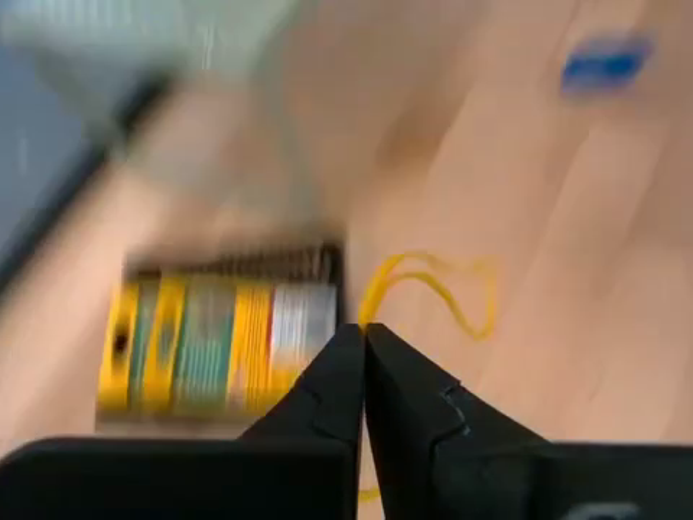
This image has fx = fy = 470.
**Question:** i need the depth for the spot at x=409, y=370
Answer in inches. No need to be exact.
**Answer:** I'd say 3 in.

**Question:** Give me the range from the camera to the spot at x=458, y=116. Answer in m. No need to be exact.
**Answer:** Maybe 0.38 m.

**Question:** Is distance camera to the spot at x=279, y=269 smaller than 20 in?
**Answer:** Yes.

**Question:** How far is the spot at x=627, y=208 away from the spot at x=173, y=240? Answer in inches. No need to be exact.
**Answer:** Best guess: 13 in.

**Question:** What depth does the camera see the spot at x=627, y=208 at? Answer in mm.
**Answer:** The camera is 318 mm from the spot at x=627, y=208.

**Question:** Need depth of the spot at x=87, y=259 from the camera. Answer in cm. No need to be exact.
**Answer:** Somewhere near 39 cm.

